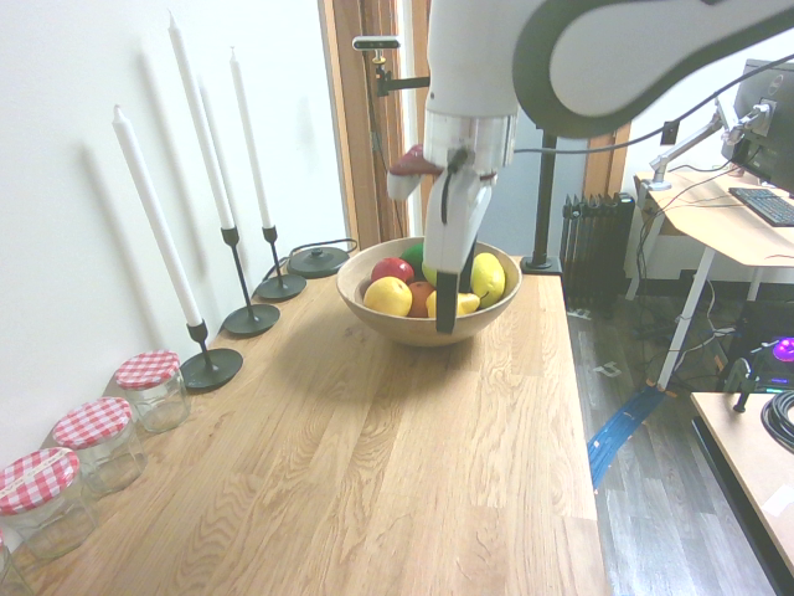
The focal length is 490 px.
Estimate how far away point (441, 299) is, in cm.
50.3
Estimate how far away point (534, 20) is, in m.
0.322
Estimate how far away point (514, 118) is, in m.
0.435
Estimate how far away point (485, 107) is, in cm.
41.6
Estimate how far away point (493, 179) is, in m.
0.469
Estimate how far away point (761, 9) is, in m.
0.292
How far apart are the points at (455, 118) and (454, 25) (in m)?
0.070
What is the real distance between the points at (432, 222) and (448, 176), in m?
0.042
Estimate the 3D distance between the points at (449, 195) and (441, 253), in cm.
5.2
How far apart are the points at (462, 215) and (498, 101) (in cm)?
10.4
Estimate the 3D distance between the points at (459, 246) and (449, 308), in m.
0.104
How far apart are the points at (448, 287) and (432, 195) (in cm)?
11.0
